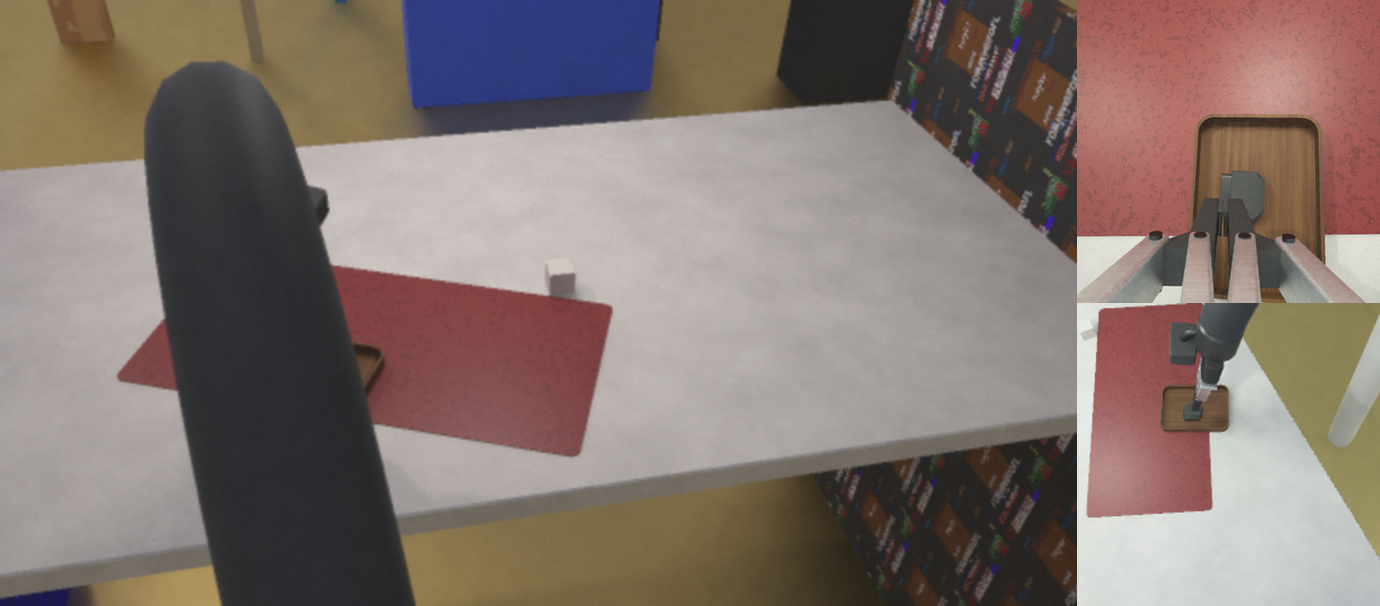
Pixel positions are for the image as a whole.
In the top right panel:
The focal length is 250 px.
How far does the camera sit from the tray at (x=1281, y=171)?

19.1 cm

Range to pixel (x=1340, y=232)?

18.1 cm

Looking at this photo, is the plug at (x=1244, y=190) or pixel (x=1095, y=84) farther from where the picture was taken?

Pixel (x=1095, y=84)

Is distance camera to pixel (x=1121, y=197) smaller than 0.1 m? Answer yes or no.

No

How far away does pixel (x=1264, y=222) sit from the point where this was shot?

18.5 cm

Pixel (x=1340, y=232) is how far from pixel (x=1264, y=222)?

5.4 cm

